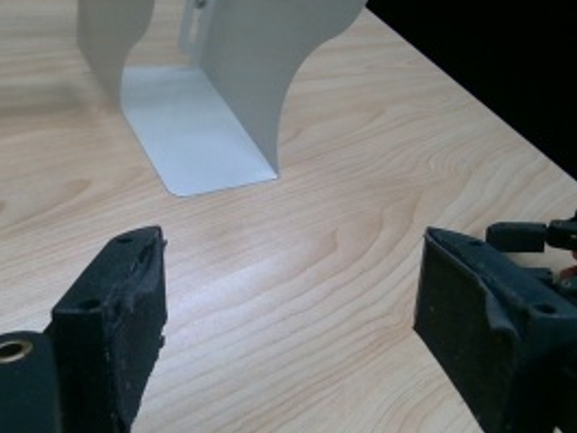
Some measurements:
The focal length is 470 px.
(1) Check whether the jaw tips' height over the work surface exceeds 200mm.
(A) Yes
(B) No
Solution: B
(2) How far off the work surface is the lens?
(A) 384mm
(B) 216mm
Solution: B
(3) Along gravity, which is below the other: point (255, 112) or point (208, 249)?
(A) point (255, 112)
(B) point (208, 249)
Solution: B
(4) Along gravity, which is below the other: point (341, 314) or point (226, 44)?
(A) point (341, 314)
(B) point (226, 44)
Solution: A
